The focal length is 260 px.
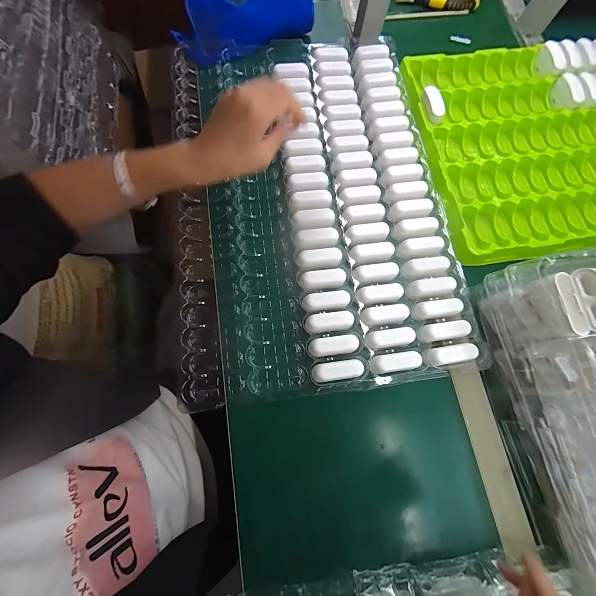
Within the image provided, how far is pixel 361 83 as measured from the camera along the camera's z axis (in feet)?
1.451

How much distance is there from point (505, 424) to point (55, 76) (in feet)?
3.552

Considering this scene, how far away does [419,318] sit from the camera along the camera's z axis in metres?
0.348

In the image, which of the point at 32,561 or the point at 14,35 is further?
the point at 14,35

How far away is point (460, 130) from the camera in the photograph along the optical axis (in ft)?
1.406

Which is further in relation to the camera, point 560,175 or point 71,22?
point 71,22

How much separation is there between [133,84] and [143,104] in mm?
69

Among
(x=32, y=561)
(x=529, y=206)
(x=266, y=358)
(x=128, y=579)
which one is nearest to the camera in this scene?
(x=32, y=561)

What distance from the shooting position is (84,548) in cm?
19.6

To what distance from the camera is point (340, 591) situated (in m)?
0.269

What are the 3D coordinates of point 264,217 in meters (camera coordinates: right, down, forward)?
(-0.050, -0.122, 0.391)

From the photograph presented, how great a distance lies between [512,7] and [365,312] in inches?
28.79

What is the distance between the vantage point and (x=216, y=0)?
0.480 meters

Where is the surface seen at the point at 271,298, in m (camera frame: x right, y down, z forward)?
(-0.037, 0.001, 0.364)

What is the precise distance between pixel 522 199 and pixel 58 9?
110.0 cm

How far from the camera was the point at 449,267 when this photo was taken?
0.366 meters

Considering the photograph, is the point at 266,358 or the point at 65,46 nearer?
the point at 266,358

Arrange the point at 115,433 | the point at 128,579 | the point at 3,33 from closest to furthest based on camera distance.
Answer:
the point at 128,579 < the point at 115,433 < the point at 3,33

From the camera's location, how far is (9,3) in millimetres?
482

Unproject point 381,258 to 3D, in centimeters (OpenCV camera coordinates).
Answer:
(11.9, -5.6, 36.5)

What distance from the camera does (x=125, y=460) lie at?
25.7cm

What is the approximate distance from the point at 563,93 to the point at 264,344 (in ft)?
2.194

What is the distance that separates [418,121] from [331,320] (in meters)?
0.363
